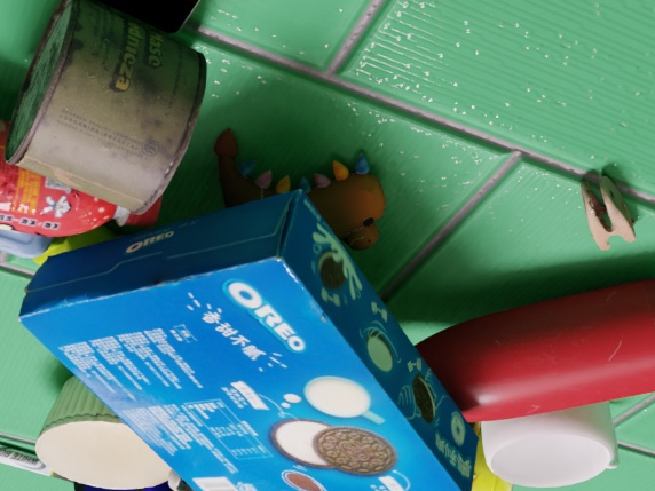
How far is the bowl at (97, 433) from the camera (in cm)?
84.1
